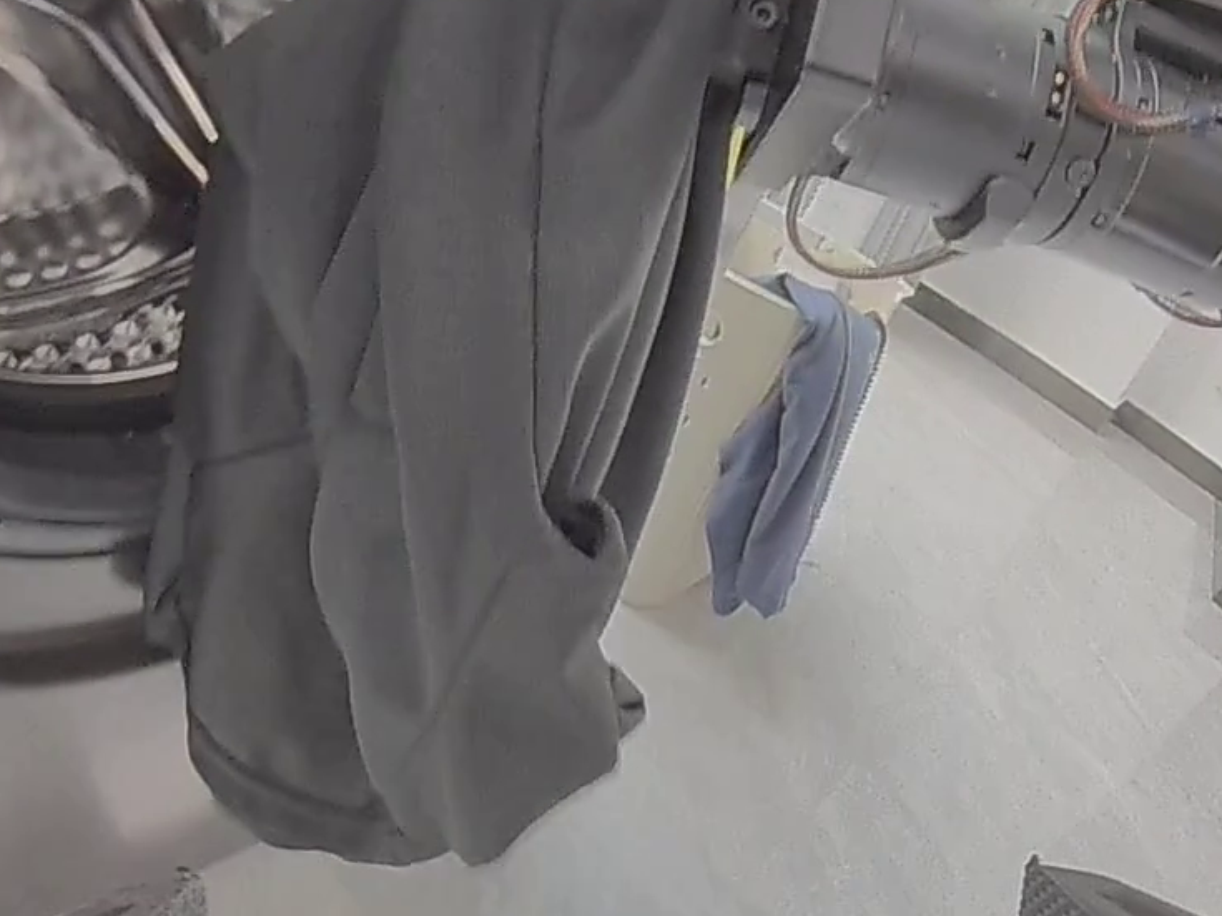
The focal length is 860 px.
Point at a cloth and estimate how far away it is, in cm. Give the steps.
Position in the image: (780, 467)
Edges: (732, 610), (838, 297)
Apparent size = √((838 − 732)² + (610 − 297)²) = 330 px
Actual size ≈ 29.0 cm
Depth = focal length × actual size / apparent size = 860 × 29.0 / 330 = 75.6 cm
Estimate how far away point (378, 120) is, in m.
0.179
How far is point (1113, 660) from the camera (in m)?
1.193
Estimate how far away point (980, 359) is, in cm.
245.4
